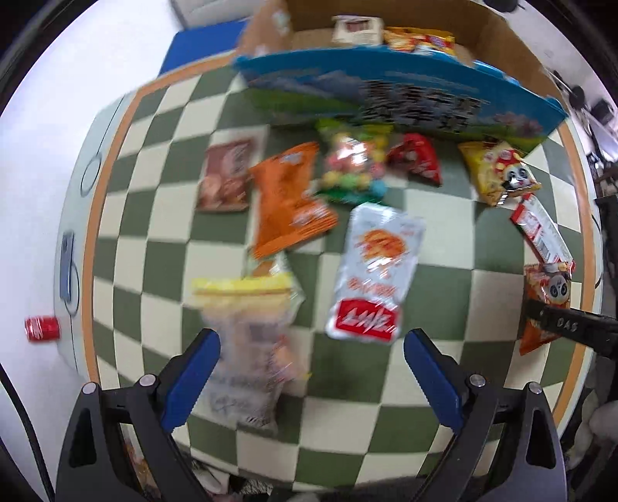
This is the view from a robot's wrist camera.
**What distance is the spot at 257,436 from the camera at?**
8.5in

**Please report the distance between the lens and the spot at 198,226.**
9.5in

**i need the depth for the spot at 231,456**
8.5in

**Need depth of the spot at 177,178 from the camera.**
10.0in

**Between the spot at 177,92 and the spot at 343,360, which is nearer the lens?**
The spot at 343,360

